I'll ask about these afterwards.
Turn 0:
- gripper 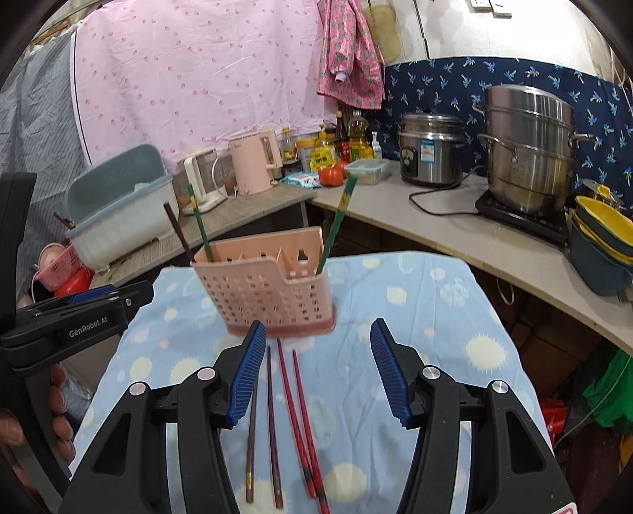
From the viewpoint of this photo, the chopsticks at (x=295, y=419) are 25 cm away.
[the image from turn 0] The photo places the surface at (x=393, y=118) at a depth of 102 cm.
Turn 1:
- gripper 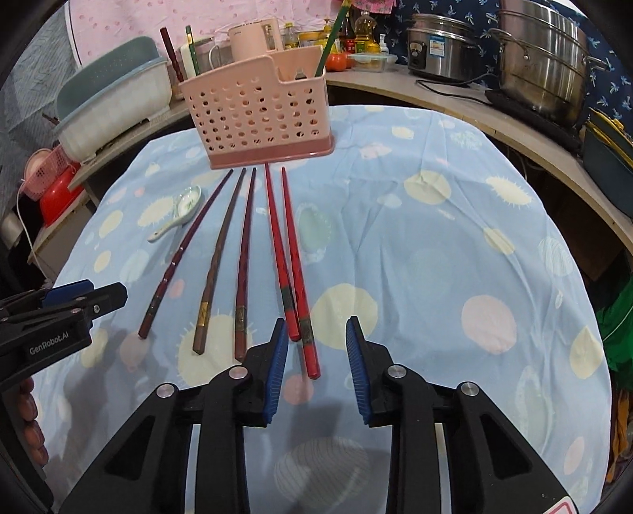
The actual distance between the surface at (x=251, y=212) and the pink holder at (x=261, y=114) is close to 13 cm.
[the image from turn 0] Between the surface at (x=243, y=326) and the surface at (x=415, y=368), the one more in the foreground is the surface at (x=415, y=368).
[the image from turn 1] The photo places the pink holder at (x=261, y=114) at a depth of 25 cm.
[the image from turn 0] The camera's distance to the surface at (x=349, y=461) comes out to 20 cm.
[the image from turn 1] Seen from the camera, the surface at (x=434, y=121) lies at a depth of 32 cm.
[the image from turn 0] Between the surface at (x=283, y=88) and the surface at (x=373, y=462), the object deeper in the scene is the surface at (x=283, y=88).
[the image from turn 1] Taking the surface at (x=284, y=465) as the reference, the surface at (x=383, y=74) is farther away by 50 cm.
